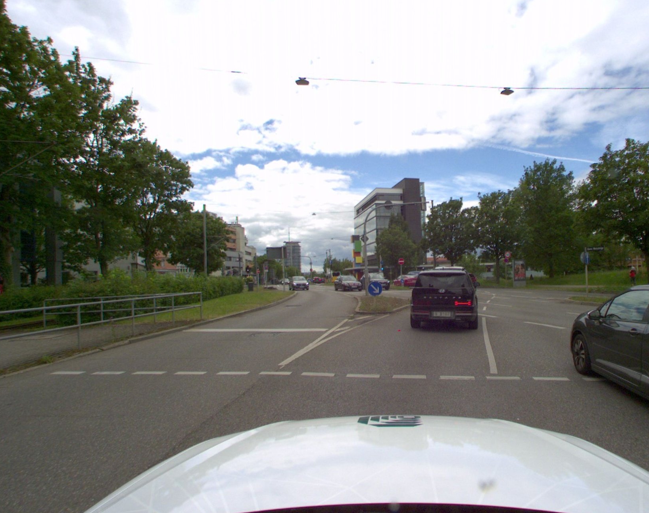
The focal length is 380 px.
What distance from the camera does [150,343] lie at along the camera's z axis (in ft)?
33.7

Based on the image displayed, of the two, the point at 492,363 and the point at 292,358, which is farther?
the point at 292,358

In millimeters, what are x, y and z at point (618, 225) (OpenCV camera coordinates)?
(17864, -1878, 20945)

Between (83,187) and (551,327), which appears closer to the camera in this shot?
(551,327)

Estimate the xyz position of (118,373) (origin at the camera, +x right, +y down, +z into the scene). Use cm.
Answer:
(-338, 196, 705)

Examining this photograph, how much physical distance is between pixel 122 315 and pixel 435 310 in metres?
11.1

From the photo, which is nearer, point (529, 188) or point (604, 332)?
point (604, 332)

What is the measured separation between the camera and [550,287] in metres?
33.1

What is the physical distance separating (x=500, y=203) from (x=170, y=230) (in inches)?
1252

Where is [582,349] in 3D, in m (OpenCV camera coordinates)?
(3.93, 1.40, 5.27)

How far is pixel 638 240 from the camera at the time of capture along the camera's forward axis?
2195cm

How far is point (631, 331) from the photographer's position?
3944 millimetres

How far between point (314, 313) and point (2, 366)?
33.4ft

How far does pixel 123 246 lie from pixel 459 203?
32.3 metres

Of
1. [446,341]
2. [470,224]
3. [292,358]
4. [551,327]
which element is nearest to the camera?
[292,358]

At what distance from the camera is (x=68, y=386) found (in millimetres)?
6475

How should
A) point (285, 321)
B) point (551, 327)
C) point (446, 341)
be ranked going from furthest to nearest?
point (285, 321)
point (551, 327)
point (446, 341)

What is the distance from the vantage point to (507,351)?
24.2 ft

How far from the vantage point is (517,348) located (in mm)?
7734

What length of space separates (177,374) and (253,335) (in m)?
4.25

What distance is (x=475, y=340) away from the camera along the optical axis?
347 inches

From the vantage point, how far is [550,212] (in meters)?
37.3

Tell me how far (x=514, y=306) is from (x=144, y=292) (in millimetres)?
16000
